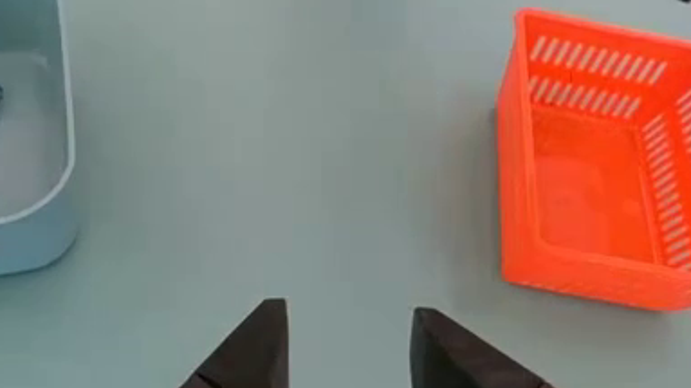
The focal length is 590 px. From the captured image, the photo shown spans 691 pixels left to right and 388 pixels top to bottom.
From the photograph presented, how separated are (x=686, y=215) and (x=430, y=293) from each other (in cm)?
14.7

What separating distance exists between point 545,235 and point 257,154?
0.16m

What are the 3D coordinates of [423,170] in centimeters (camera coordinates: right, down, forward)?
(4.3, -1.3, 33.5)

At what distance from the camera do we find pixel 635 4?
0.46 metres

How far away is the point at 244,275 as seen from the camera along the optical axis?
27.9 centimetres

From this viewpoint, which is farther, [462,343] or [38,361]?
[38,361]

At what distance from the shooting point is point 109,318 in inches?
10.02

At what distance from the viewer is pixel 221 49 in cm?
35.5

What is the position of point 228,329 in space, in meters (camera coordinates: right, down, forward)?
(-0.054, 0.063, 0.263)

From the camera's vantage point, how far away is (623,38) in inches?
13.37

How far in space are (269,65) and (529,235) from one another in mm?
184

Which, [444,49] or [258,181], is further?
[444,49]

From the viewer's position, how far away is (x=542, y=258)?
264 mm

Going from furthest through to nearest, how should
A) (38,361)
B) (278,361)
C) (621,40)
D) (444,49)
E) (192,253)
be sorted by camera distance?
1. (444,49)
2. (621,40)
3. (192,253)
4. (38,361)
5. (278,361)

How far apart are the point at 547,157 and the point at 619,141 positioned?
5.4 centimetres

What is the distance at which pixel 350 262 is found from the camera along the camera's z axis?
0.29 m

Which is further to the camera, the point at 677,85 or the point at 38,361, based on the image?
the point at 677,85

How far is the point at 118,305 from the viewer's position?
25.8 cm

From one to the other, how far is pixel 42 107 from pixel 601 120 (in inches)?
12.93

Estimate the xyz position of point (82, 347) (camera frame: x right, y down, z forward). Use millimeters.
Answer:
(-117, 68, 245)

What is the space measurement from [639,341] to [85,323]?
0.890 ft

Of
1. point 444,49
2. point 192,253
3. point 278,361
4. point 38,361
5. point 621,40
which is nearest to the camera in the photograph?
point 278,361

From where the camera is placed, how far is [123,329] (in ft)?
0.83
